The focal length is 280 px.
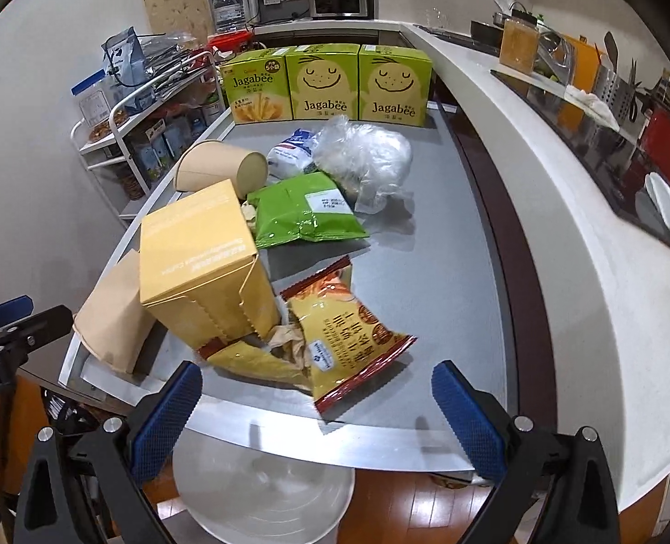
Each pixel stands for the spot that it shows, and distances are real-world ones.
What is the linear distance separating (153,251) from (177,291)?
1.58 inches

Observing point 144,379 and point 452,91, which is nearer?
point 144,379

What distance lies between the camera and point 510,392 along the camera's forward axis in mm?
160

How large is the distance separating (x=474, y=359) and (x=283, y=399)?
0.14m

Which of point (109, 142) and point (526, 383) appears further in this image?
point (109, 142)

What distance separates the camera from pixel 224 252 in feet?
0.47

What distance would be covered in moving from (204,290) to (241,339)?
0.06 meters

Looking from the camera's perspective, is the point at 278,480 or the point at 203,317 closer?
the point at 203,317

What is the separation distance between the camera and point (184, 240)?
15.2cm

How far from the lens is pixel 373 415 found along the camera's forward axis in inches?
6.36

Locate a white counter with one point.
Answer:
(560, 237)

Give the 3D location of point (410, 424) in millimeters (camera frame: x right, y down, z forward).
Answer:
(50, 97, 156)

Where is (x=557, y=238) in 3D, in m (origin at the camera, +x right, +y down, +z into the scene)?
(0.115, -0.019, 0.110)

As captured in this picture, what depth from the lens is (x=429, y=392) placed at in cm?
16.8

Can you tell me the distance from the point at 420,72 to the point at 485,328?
33.8 cm

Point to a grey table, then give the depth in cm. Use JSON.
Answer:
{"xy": [424, 273], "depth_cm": 22.3}

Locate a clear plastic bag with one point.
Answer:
(365, 160)

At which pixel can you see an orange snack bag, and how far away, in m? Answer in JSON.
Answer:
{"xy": [346, 337], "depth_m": 0.155}

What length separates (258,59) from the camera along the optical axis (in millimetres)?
309

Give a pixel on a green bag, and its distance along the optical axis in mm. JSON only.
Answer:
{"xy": [305, 210], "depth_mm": 213}

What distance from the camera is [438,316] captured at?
0.660ft

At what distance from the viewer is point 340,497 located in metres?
0.30
